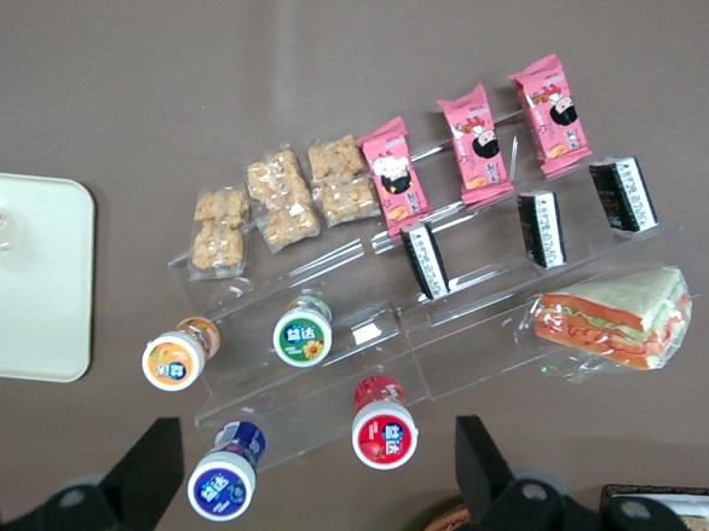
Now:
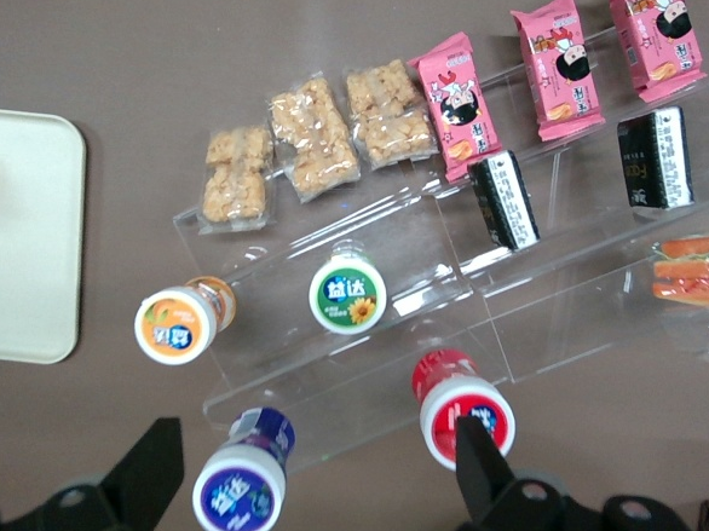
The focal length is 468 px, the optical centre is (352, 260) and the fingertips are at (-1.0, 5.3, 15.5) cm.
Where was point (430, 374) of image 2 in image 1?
[363, 396]
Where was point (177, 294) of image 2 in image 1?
[173, 338]
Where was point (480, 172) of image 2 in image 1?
[405, 241]
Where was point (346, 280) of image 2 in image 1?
[300, 327]
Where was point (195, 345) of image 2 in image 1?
[188, 376]
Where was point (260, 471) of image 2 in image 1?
[236, 470]
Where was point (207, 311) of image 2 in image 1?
[197, 349]
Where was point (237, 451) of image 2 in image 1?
[220, 456]
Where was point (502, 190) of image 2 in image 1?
[421, 255]
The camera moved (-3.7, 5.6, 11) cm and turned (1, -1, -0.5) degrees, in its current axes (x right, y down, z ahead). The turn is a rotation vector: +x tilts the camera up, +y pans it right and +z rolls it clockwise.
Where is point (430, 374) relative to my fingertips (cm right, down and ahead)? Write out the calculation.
Same point in image 1: (363, 396)
Lens distortion: small
With the camera's turn undone = (363, 396) rotated by (-1, 1, 0.5) degrees = (370, 405)
Parallax in x = 370 - 430 = -60 px
Pixels from centre = 370 - 352 = 18 px
Depth = (focal length × move right - pixels from centre × move ahead) / parallax = (468 × (-3.7) - 18 × 11) / (-60) = (-1731.6 - 198) / (-60) = -1929.6 / (-60) = 32.2 cm
Right of the camera = (x - centre x) × depth / focal length = (430 - 352) × 32.2 / 468 = 5.4 cm
Down from the camera = (y - centre y) × depth / focal length = (374 - 260) × 32.2 / 468 = 7.8 cm
Offset = (right, down, depth) - fingertips = (5.4, 7.8, 32.2) - (-1.0, 5.3, 15.5) = (6.4, 2.5, 16.7) cm
If I closed now, would that point be between the fingertips? no
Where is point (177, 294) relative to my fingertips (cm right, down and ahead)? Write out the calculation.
Same point in image 1: (173, 338)
Lens distortion: small
With the camera's turn undone = (173, 338) rotated by (-1, 1, 0.5) degrees = (181, 344)
Parallax in y = 344 - 294 = 50 px
Pixels from centre = 344 - 260 = 84 px
Depth = (focal length × move down - pixels from centre × move ahead) / parallax = (468 × 5.6 - 84 × 11) / 50 = (2620.8 - 924) / 50 = 1696.8 / 50 = 33.9 cm
Right of the camera = (x - centre x) × depth / focal length = (177 - 352) × 33.9 / 468 = -12.7 cm
Down from the camera = (y - centre y) × depth / focal length = (294 - 260) × 33.9 / 468 = 2.5 cm
Offset = (right, down, depth) - fingertips = (-12.7, 2.5, 33.9) - (-1.0, 5.3, 15.5) = (-11.7, -2.8, 18.4) cm
If I closed now, would that point be between the fingertips? no
